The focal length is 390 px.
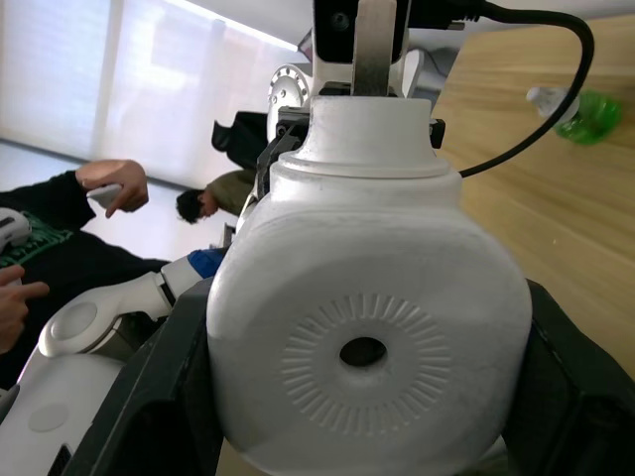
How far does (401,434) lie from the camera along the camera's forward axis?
0.074 meters

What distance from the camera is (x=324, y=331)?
0.067m

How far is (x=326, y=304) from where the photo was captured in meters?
0.065

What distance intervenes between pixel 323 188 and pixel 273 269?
1.6 cm

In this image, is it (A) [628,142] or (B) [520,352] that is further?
(A) [628,142]

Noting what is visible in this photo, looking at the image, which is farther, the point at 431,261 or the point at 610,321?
the point at 610,321

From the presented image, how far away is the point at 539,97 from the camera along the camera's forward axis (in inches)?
12.96

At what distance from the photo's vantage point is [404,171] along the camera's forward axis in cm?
6.4

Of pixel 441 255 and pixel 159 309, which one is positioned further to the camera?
pixel 159 309

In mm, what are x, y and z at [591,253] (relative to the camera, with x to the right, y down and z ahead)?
(242, 11, 335)

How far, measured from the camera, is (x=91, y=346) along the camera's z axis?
31.2 centimetres

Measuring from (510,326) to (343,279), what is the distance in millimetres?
30

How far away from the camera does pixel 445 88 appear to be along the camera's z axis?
0.635 meters

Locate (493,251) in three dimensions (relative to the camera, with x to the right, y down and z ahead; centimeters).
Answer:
(2.9, 0.2, 6.4)

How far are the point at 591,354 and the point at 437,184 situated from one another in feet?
0.121

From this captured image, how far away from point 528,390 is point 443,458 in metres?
0.021

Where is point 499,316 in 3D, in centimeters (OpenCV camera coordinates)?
(3.1, 1.3, 6.5)

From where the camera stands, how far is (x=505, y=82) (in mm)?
493

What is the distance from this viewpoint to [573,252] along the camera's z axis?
1.151ft

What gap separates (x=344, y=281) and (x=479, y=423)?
0.039 metres

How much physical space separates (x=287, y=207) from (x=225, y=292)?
18mm
